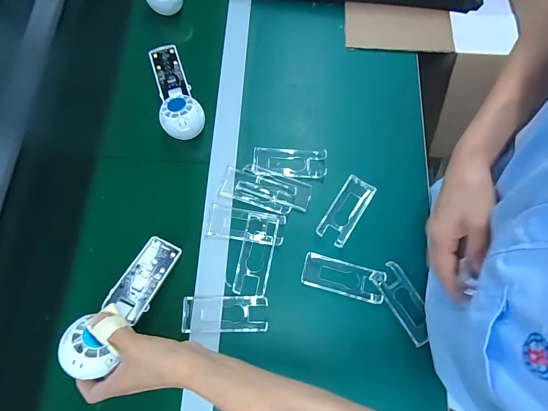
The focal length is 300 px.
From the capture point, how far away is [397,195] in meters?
0.45

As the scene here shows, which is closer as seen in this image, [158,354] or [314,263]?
[158,354]

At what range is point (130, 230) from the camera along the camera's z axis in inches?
18.20

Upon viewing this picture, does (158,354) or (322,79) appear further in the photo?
(322,79)

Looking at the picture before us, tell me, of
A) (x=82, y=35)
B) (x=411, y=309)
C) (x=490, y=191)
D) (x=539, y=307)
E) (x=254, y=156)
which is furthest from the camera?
(x=82, y=35)

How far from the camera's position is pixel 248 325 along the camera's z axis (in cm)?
39.6

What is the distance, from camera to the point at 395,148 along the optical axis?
1.560 feet

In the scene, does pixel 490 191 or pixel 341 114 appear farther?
pixel 341 114

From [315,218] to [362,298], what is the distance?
0.13 m

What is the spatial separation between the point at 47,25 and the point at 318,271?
1446mm

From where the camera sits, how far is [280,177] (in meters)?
0.45

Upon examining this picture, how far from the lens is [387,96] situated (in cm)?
51.5

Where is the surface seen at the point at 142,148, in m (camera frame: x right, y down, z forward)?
(-0.320, -0.138, 0.732)

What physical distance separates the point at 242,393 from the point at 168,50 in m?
0.51

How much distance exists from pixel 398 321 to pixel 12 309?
540 millimetres

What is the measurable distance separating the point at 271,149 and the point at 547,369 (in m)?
0.38

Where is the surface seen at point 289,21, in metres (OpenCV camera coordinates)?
(0.028, -0.334, 0.550)

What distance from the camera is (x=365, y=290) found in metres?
0.41

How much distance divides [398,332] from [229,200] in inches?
11.60

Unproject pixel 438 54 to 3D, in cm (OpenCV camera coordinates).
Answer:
(28.7, -26.3, 52.6)

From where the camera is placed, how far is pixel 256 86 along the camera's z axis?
1.673ft

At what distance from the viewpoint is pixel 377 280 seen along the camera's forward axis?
0.41m

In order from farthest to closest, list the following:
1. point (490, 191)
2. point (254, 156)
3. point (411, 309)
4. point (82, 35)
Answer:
point (82, 35) → point (254, 156) → point (411, 309) → point (490, 191)
